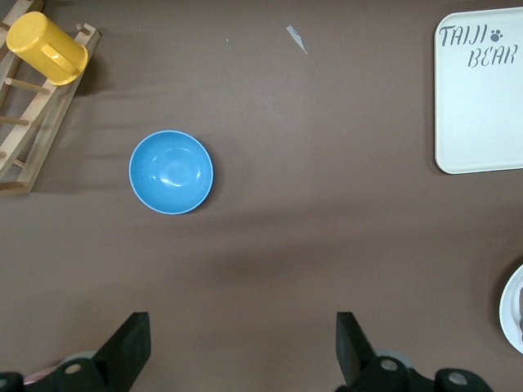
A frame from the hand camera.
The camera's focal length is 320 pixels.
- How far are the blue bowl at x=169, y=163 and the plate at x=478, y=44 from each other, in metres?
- 0.559 m
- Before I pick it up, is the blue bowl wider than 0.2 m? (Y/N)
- N
